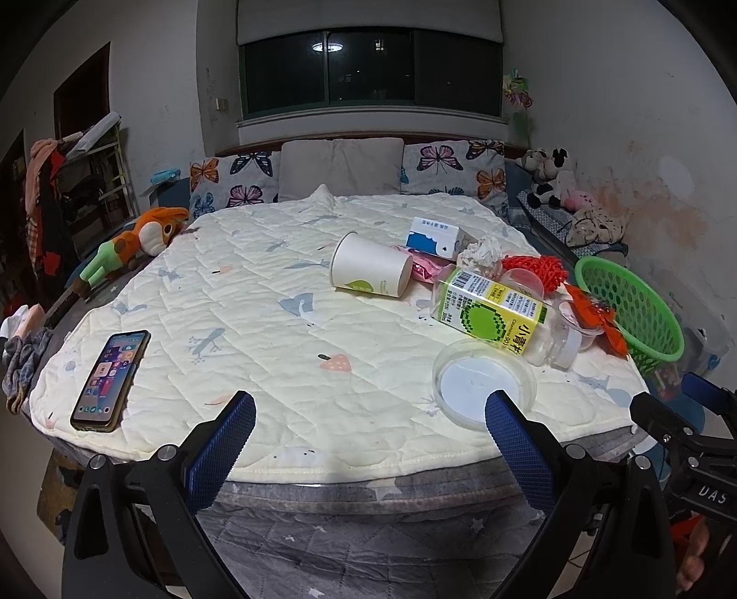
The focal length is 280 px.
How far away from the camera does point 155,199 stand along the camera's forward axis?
1282 mm

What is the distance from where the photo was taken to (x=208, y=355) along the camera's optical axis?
273 mm

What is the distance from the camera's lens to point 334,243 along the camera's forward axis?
46.8cm

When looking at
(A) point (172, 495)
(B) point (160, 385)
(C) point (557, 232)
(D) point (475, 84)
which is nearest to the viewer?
(A) point (172, 495)

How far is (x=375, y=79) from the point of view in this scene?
5.219ft

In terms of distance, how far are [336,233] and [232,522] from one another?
0.48 metres

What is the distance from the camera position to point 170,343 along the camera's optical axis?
288 millimetres

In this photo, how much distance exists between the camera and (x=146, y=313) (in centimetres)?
33.6

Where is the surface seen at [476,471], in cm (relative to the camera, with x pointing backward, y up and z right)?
(-18.1, -12.0, 8.4)

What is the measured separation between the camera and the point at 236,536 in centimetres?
23.5

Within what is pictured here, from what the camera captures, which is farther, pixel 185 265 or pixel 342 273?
pixel 185 265

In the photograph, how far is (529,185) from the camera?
127.9cm

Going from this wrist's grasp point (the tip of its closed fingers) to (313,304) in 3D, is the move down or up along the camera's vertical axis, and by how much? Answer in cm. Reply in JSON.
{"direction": "up", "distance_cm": 4.6}

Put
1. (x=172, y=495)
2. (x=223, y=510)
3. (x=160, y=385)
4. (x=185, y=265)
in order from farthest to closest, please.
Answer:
1. (x=185, y=265)
2. (x=160, y=385)
3. (x=223, y=510)
4. (x=172, y=495)

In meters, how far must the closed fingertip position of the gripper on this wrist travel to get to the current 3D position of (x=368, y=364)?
0.13

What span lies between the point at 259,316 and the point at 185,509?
0.972 feet

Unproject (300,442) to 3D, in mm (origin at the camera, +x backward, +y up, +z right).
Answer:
(-200, -100, -52)

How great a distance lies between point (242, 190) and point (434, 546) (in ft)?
4.73

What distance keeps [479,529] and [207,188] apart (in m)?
1.57

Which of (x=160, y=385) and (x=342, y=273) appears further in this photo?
(x=342, y=273)

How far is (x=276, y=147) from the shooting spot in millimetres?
1242

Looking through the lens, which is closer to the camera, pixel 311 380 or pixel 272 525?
pixel 311 380

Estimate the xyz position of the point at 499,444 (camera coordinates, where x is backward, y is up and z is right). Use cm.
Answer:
(-9.3, -5.1, 5.1)

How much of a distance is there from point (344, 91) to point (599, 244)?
1963 mm

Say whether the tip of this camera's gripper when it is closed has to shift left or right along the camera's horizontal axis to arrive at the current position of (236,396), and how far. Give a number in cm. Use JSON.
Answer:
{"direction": "left", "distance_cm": 5.1}

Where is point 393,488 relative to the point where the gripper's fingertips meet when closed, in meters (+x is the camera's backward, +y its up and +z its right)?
(-0.049, -0.093, 0.019)

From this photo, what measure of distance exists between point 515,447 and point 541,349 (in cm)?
19.4
